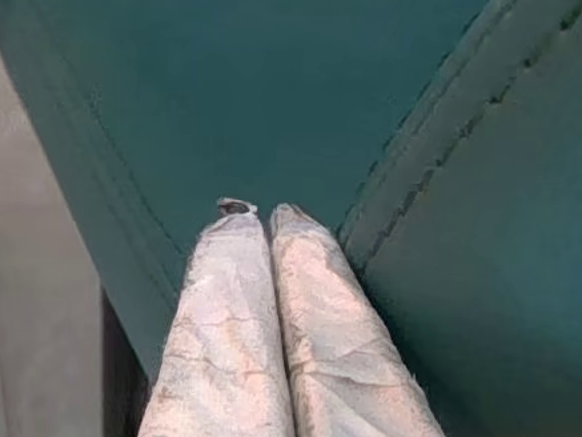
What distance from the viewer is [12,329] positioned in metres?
0.968

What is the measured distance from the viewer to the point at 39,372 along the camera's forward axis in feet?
3.042

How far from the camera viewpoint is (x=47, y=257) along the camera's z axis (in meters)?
1.056

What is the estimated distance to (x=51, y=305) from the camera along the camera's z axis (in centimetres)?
100.1
